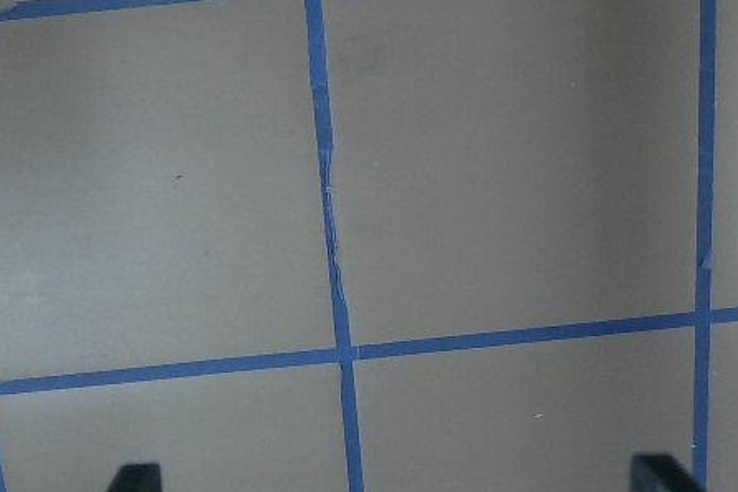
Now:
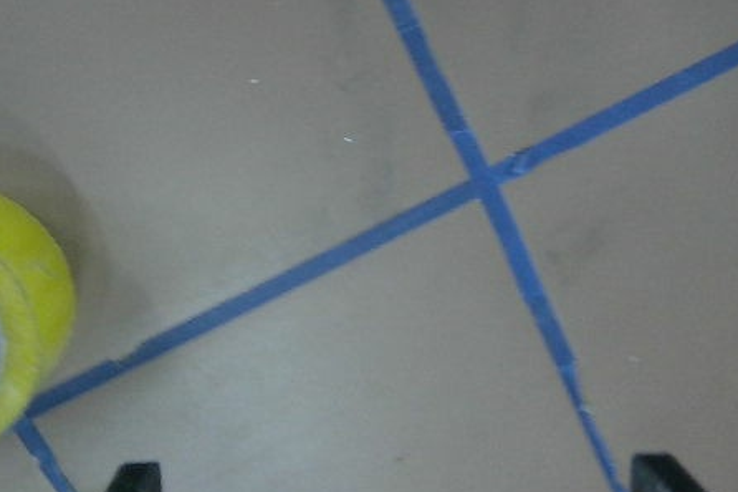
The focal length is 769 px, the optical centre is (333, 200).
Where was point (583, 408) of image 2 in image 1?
[327, 189]
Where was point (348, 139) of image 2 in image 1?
out of view
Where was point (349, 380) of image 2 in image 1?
[163, 95]
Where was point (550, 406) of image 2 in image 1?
[303, 176]
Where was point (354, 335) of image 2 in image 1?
[178, 61]
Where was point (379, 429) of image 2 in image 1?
[172, 145]
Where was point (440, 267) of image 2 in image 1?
[259, 33]
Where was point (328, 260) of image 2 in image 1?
out of view
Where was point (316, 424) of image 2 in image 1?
[126, 122]
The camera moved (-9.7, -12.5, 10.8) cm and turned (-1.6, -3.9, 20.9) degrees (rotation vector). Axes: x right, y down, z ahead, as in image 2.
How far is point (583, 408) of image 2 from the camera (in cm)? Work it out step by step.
Same point in image 1: (327, 189)
Lens distortion: small
With the camera's turn undone = (327, 189) rotated by (1.6, 3.9, -20.9) degrees = (371, 161)
Shift in y = 161 − 408 = -247 px
Pixels from centre = 161 − 200 = -39 px
Depth = (focal length × move down − pixels from centre × move ahead) ÷ shift = (769 × (-12.5) − (-39) × 10.8) ÷ (-247) = (-9612.5 − (-421.2)) ÷ (-247) = -9191.3 ÷ (-247) = 37.2 cm
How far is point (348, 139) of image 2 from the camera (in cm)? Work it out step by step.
Same point in image 1: out of view, so can't triangulate
Depth ≈ 33.2 cm
